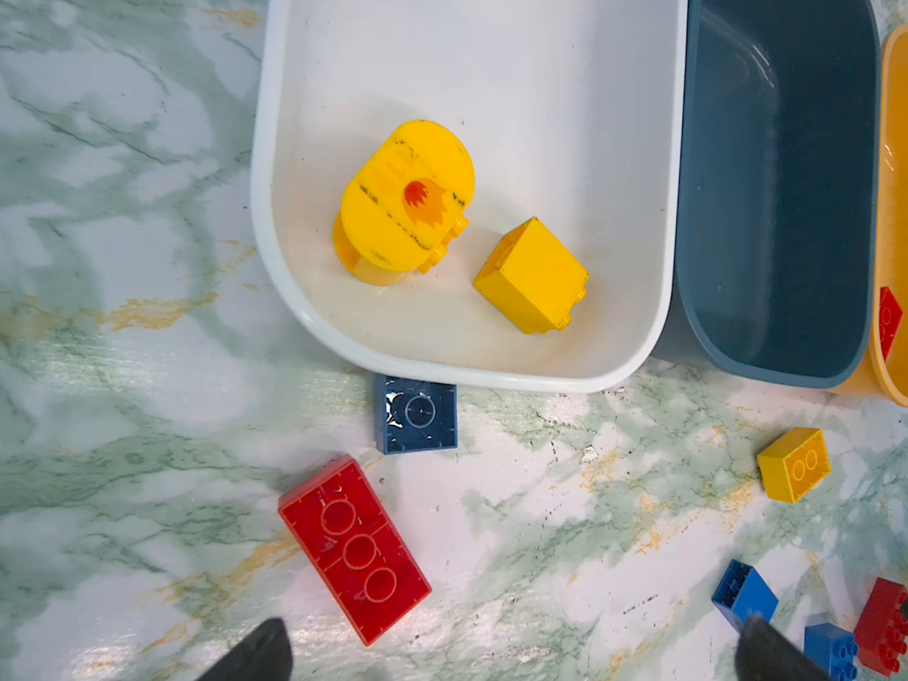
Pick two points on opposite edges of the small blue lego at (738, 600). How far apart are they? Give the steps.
Actual size: about 3.5 cm
Endpoints: (722, 613), (763, 581)
Size in the image = sqrt((763 - 722)^2 + (613 - 581)^2) = 52 px
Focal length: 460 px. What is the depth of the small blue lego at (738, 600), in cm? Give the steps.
Distance = focal length * actual size / size in the image = 460 * 3.5 / 52 = 31.0 cm
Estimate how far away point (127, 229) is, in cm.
16.9
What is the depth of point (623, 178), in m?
0.229
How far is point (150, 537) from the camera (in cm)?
17.1
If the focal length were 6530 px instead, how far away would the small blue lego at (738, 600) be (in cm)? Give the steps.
Distance = focal length * actual size / size in the image = 6530 * 3.5 / 52 = 439.5 cm
